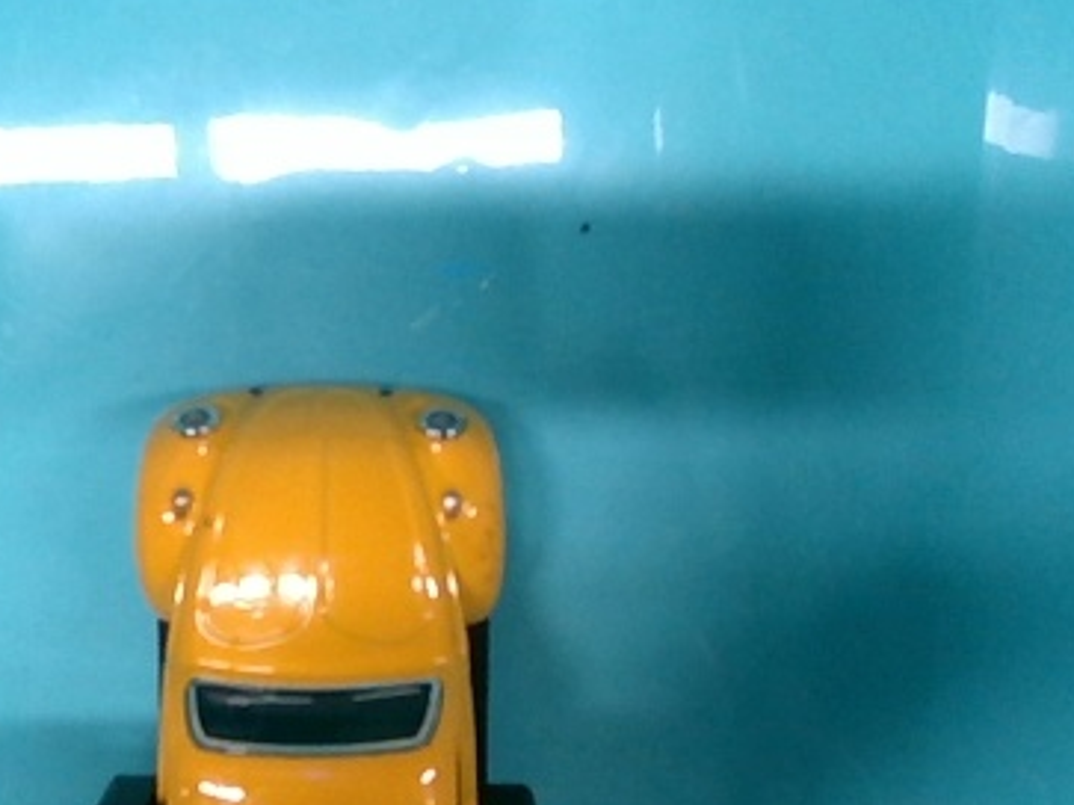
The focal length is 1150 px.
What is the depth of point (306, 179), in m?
0.161
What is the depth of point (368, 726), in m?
0.133
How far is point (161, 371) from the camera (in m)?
0.168
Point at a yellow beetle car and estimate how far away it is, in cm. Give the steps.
Position in the image: (318, 708)
Edges: (158, 768), (480, 768)
Apparent size = 480 - 158 = 322 px
Actual size ≈ 3.8 cm
Depth = focal length × actual size / apparent size = 1150 × 3.8 / 322 = 13.6 cm
